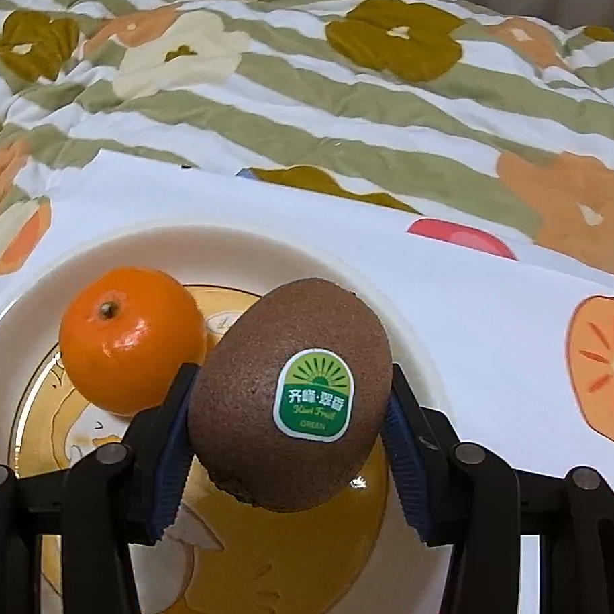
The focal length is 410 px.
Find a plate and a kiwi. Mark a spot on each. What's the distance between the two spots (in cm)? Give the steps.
Plate: at (245, 592), depth ≈ 11.5 cm
Kiwi: at (286, 404), depth ≈ 8.6 cm
Offset in the image plane ≈ 8.9 cm
Depth offset = 11.5 − 8.6 = 2.9 cm
Straight-line distance = √(offset in the image plane² + depth offset²) = √(8.9² + 2.9²) = 9.4 cm
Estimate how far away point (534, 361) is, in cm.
16.5
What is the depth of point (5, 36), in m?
0.686
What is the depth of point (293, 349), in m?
0.093
